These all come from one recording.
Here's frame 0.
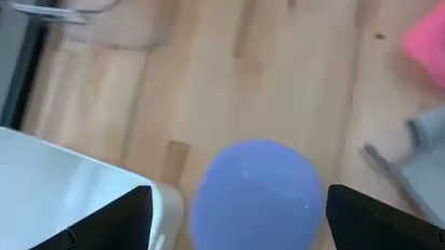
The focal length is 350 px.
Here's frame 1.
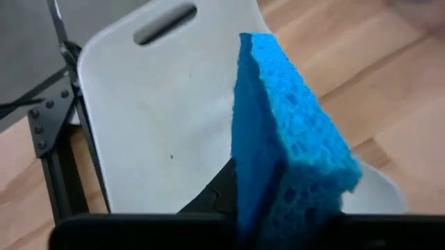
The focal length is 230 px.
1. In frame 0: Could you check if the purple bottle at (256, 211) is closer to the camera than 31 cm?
yes
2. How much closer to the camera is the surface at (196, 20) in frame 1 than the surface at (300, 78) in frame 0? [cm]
16.1
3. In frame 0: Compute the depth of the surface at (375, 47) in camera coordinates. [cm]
33.1
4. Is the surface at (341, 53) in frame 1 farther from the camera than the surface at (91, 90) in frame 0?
no
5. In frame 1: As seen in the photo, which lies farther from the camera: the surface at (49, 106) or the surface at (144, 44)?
surface at (49, 106)
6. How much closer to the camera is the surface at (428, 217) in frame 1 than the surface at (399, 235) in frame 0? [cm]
3.8
